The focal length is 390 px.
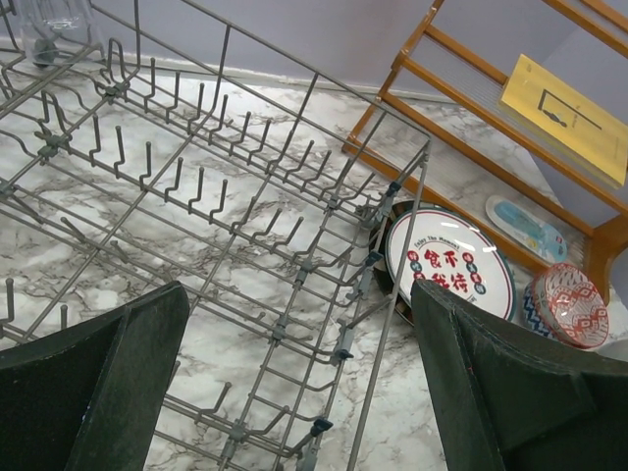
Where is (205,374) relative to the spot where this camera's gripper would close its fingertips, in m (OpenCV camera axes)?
(-0.105, 0.116, 0.236)

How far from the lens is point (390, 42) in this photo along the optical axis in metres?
0.67

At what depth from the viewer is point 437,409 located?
122 millimetres

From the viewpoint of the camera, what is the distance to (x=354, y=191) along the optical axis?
587 mm

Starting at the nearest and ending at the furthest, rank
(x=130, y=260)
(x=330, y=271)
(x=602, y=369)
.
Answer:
1. (x=602, y=369)
2. (x=130, y=260)
3. (x=330, y=271)

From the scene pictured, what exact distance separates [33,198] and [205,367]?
0.26 m

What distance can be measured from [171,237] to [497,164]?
585 millimetres

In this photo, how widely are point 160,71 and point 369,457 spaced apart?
0.59m

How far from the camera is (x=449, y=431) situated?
0.361 feet

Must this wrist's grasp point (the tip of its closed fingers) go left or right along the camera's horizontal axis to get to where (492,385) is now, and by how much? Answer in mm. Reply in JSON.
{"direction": "right", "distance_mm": 45}

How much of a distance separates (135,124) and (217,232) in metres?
0.19

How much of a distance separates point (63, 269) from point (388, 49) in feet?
2.00

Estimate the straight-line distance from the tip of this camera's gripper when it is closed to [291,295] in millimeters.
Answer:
275

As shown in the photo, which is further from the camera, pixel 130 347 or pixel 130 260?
pixel 130 260

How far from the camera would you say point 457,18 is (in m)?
0.66

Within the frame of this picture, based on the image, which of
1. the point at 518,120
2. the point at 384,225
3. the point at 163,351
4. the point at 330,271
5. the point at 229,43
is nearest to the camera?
the point at 163,351

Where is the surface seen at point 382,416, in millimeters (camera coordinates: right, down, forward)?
(72, 196, 427)

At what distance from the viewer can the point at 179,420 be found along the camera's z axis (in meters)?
0.35

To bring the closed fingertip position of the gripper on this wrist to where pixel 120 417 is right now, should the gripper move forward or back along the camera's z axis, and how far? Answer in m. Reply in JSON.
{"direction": "back", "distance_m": 0.052}

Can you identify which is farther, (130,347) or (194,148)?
(194,148)

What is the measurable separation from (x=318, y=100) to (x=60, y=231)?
1.454 ft

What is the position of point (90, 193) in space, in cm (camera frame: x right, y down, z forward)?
(-26.0, -5.4, 43.6)

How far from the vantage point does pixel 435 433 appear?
0.44 m

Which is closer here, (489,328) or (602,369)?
(602,369)

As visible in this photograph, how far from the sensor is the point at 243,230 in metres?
0.48

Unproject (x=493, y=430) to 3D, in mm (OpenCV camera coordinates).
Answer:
(39, 42, 84)

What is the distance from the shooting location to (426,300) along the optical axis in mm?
132
